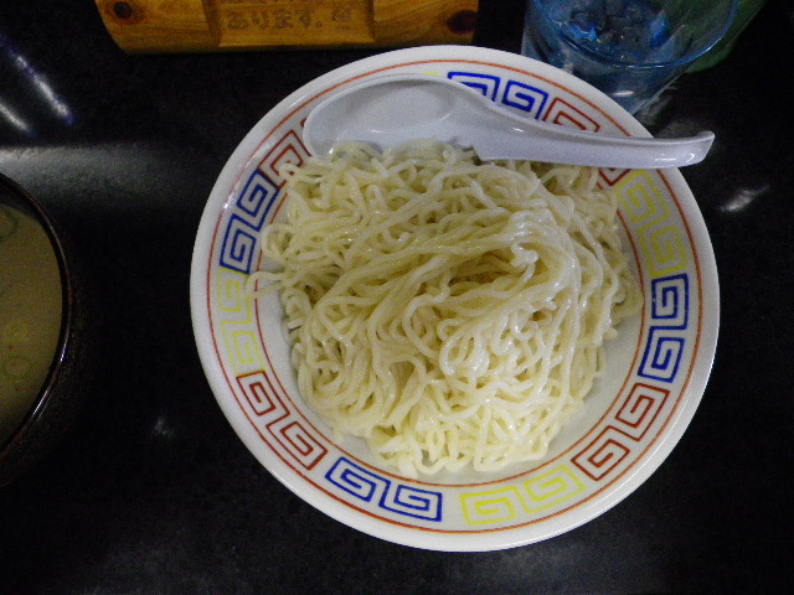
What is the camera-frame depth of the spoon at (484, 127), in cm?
27.7
